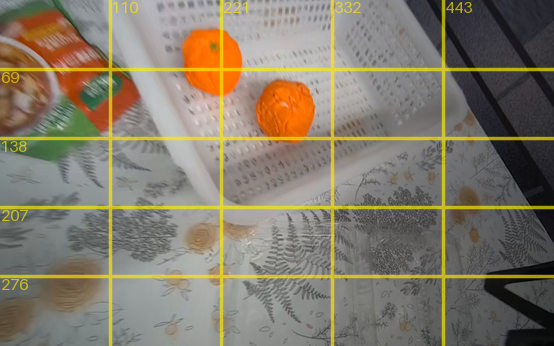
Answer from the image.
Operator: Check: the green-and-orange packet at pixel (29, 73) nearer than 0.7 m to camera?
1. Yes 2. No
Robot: 1
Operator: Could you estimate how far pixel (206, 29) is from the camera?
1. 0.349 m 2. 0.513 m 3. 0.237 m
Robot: 1
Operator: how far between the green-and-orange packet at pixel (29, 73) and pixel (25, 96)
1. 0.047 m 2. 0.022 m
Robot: 2
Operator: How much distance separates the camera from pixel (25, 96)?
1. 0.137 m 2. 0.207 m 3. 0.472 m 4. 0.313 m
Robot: 4
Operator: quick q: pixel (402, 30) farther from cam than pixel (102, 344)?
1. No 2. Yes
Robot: 2
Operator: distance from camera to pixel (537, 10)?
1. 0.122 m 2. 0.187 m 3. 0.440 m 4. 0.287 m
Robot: 3
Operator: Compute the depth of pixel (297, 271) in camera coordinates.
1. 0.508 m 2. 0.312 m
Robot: 2
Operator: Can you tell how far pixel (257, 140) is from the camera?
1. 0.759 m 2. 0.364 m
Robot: 2
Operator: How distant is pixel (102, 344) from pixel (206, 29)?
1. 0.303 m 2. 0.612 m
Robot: 1
